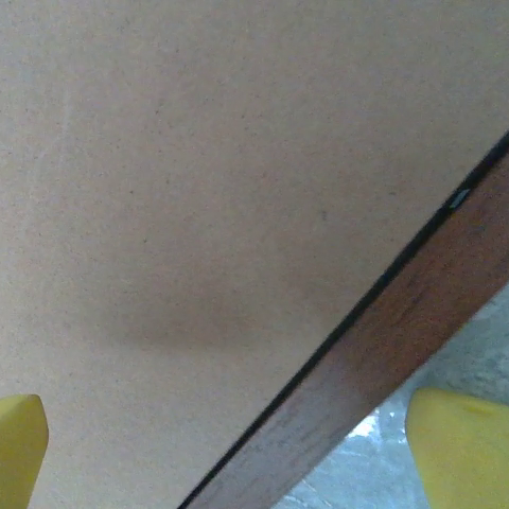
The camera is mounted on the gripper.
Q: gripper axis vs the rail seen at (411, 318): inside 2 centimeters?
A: no
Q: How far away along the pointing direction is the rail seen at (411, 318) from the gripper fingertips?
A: 0.9 centimeters
